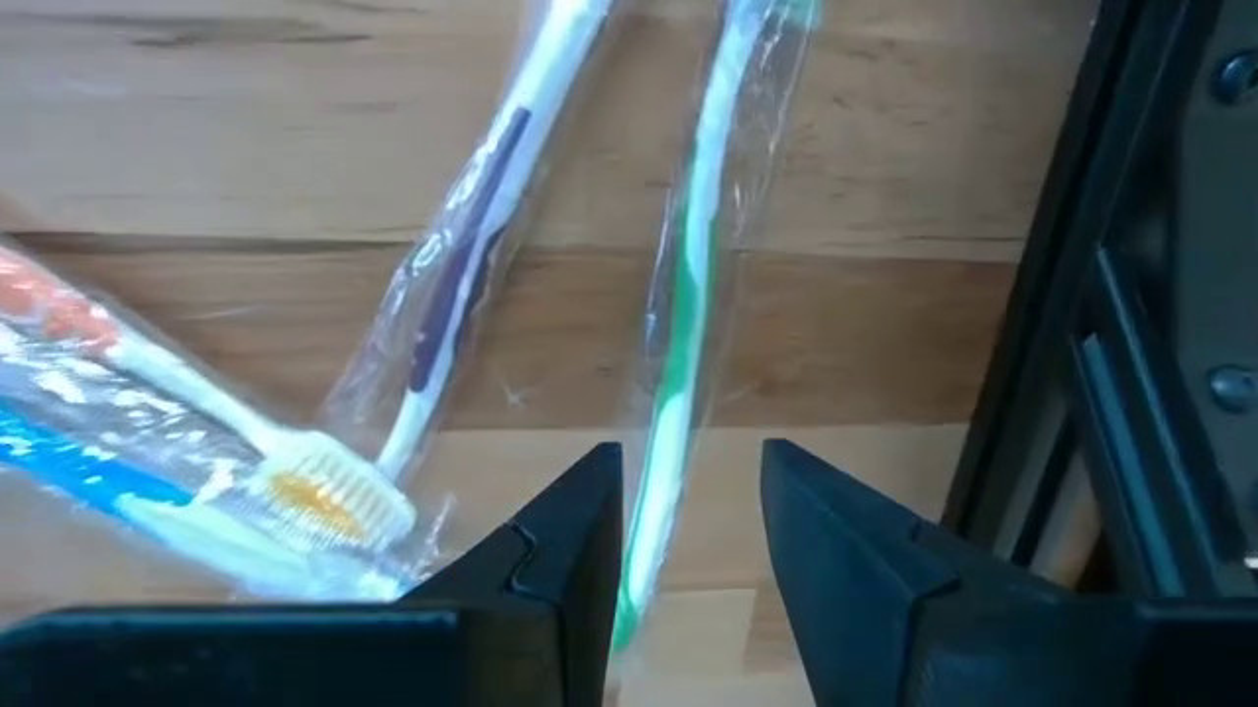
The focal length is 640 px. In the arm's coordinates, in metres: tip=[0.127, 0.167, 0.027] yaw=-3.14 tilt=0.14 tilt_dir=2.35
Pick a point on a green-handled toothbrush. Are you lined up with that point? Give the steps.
Green-handled toothbrush: at (671, 354)
Where the gripper would land: (671, 357)
Offset right in the picture ≈ 0.000 m
Offset up in the picture ≈ 0.000 m
Picture right, in the arm's axes = (cos(yaw), sin(yaw)) = (cos(-3.14), sin(-3.14)) = (-1.000, -0.002)
Picture up, in the arm's axes = (-sin(yaw), cos(yaw)) = (0.002, -1.000)
Move = offset right × picture right + offset up × picture up = 0.000 × (-1.000, -0.002) + 0.000 × (0.002, -1.000) = (0.000, 0.000) m
Goal = tip + move = (0.127, 0.167) + (0.000, 0.000) = (0.127, 0.167) m
Length of the move = √(0.000² + 0.000²) = 0.000 m
Lined up (within 0.02 m)? 0.000 < 0.02, so yes
